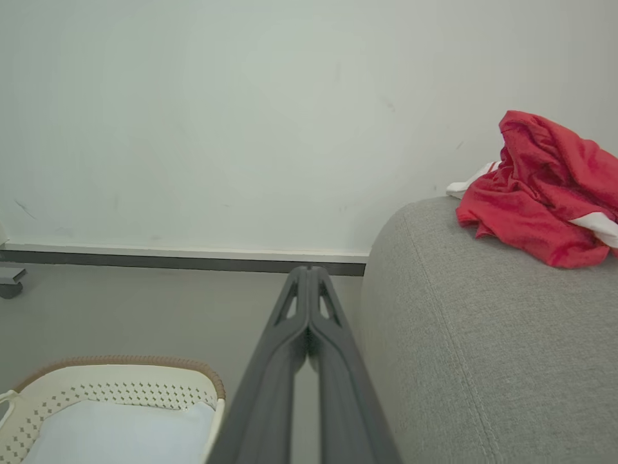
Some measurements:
the clothing at (550,187) or the basket at (120,386) in front: the clothing
the surface at (31,31) or the surface at (515,115) in front: the surface at (515,115)
the surface at (47,242) or the surface at (179,330) in front: the surface at (179,330)
depth reading for the surface at (235,227): 80.4 cm
estimated depth of the surface at (174,261): 86.5 cm
camera range to the surface at (125,215): 80.6 cm
